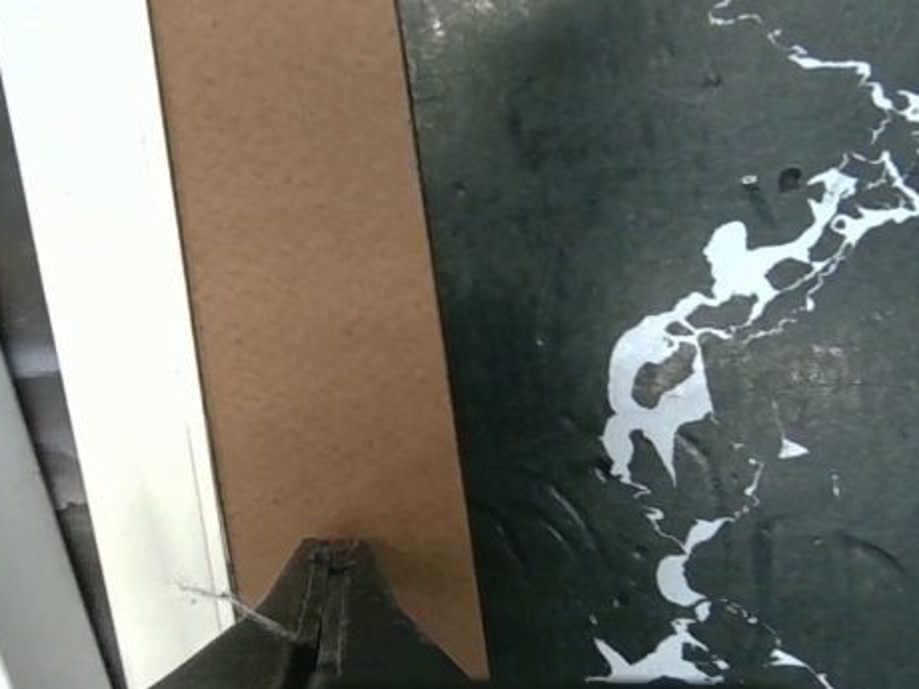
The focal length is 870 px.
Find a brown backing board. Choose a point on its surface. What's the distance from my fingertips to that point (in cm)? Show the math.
Where the fingertips would meet: at (331, 559), depth ≈ 14.9 cm
Brown backing board: at (278, 36), depth ≈ 12.3 cm
Ahead = object depth - fingertip depth = 12.3 - 14.9 = -2.6 cm
Right of the fingertips ≈ -0.6 cm
Down from the fingertips ≈ -7.7 cm
Straight-line distance = sqrt(ahead^2 + right^2 + down^2) = sqrt((-2.6)^2 + (-0.6)^2 + (-7.7)^2) = 8.1 cm
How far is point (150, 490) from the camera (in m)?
0.155
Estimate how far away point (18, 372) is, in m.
0.151
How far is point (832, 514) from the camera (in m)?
0.136
